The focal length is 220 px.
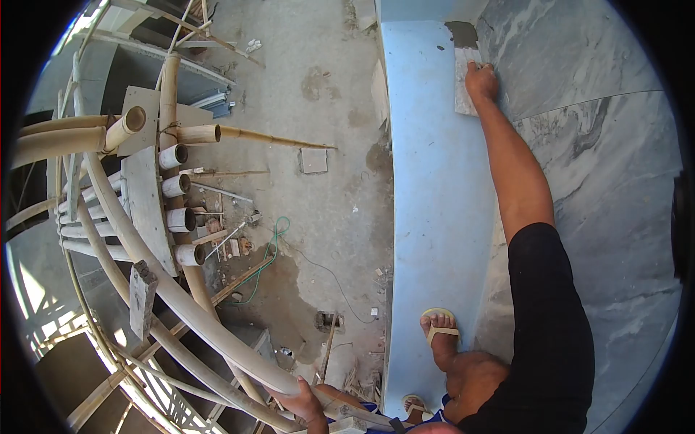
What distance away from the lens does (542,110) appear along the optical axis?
237 millimetres

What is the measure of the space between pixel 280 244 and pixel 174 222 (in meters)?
3.849

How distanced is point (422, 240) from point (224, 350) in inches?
21.63

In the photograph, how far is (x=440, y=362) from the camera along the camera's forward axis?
1.722ft

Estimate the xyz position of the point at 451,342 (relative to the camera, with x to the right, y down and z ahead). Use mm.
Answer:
(314, 354, 558)

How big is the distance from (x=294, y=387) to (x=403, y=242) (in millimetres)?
459

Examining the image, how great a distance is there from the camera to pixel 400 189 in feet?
1.745

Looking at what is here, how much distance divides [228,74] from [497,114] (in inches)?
193.00

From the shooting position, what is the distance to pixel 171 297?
35.9 centimetres

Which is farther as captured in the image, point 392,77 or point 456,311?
point 456,311

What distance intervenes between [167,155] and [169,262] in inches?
12.44

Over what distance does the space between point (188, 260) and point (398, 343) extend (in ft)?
2.312

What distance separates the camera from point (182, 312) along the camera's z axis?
36.2 cm

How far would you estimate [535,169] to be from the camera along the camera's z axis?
22.6 centimetres

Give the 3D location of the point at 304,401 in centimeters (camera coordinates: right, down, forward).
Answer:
(-10.0, 40.6, 39.3)

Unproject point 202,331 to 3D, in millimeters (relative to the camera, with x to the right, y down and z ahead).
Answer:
(-318, 229, 371)

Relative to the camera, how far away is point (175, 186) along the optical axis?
485 mm

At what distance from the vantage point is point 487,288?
1.701 ft

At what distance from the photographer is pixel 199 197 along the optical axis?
3.874 m
